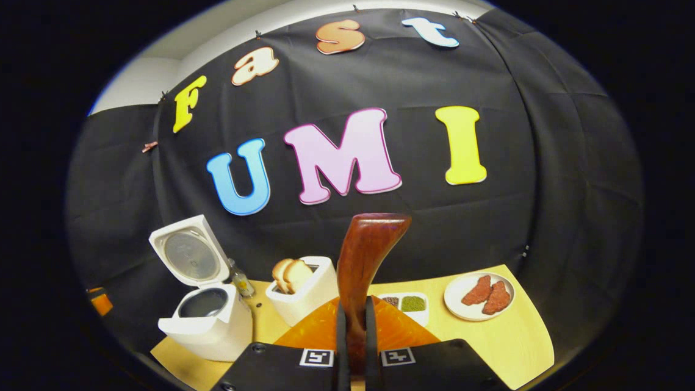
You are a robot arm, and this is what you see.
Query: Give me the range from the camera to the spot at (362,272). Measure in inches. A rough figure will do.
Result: ~4 in
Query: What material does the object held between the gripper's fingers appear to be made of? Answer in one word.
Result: Wood
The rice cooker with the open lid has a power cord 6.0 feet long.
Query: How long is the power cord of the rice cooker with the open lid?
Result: The rice cooker's power cord is 6.0 feet long.
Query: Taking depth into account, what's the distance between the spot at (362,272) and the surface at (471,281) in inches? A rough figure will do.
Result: ~21 in
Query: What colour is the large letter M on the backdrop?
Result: The letter M is light purple with a darker purple edge.
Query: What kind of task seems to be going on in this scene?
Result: Preparing food
